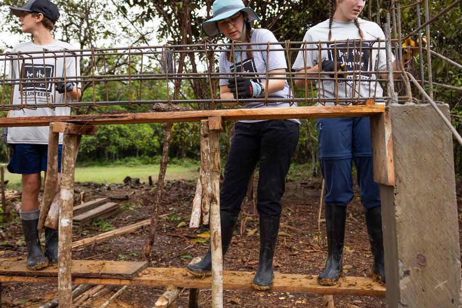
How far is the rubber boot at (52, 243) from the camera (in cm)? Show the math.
Edges: (51, 228), (51, 263)
Physical span ≈ 26.1 cm
Span in pixels = 263 − 228 = 35 px
Focal length ≈ 430 px
Distance from the camera = focal length × physical span ÷ span in pixels = 430 × 26.1 ÷ 35 = 320.7 cm
